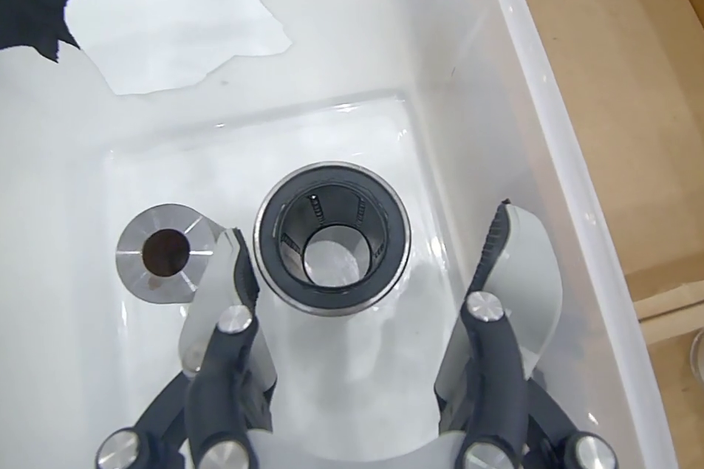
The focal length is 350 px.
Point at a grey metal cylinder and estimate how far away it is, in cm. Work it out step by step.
Position in the image: (165, 247)
Edges: (142, 299), (184, 205)
Span in the image = √((184 - 142)² + (299 - 205)²) = 103 px
True span ≈ 3.8 cm
Depth = focal length × true span / span in the image = 350 × 3.8 / 103 = 12.9 cm
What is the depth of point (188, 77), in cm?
15.5
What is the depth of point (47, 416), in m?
0.144
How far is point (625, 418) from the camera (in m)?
0.085
